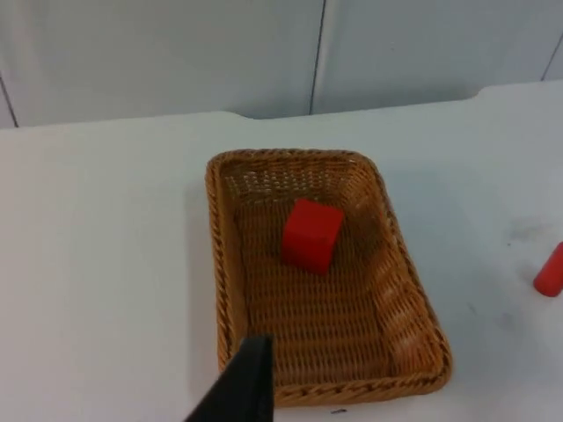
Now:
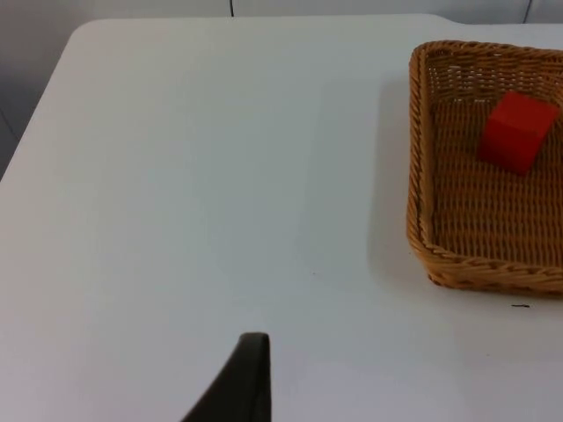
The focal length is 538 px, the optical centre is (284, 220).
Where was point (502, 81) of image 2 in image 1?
[295, 181]
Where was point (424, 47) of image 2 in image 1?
[217, 160]
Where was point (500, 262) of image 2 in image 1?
[310, 385]
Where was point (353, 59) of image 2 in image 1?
[152, 165]
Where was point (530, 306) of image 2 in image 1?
[347, 410]
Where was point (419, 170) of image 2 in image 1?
[224, 295]
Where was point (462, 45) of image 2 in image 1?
[252, 153]
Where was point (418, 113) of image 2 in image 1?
[218, 232]
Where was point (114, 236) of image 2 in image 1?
out of view
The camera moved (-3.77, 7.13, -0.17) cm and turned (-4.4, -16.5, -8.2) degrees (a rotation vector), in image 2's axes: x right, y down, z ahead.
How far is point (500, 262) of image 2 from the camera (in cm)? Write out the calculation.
Same point in image 1: (310, 385)
Lens distortion: small
Corrected for the turn = (310, 385) rotated by (4.4, 16.5, 8.2) degrees = (447, 361)
Disparity in y = 361 - 262 = 99 px
Pixels from centre = 361 - 220 = 141 px
Depth = (focal length * move down - pixels from centre * move ahead) / disparity = (538 * 7.13 - 141 * (-0.17)) / 99 = (3835.94 - (-23.97)) / 99 = 3859.91 / 99 = 39.0 cm
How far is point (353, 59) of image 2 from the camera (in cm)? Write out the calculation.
Same point in image 1: (152, 165)
Lens distortion: small
Corrected for the turn = (152, 165) rotated by (4.4, 16.5, 8.2) degrees = (320, 118)
Disparity in y = 118 - 59 = 59 px
Pixels from centre = 118 - 220 = -102 px
Depth = (focal length * move down - pixels from centre * move ahead) / disparity = (538 * 7.13 - (-102) * (-0.17)) / 59 = (3835.94 - 17.34) / 59 = 3818.6 / 59 = 64.7 cm
